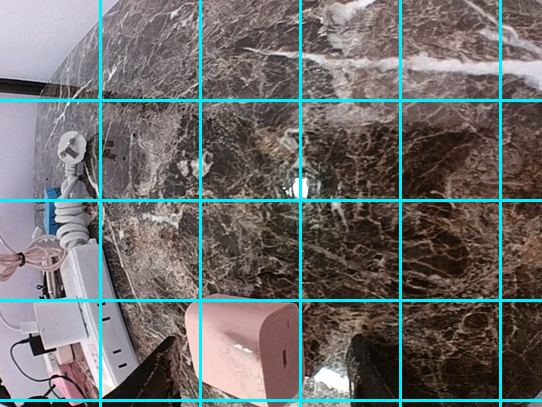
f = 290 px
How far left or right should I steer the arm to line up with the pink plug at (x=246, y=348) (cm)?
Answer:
left 0.6
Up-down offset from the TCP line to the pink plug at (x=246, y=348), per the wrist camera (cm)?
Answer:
up 0.3
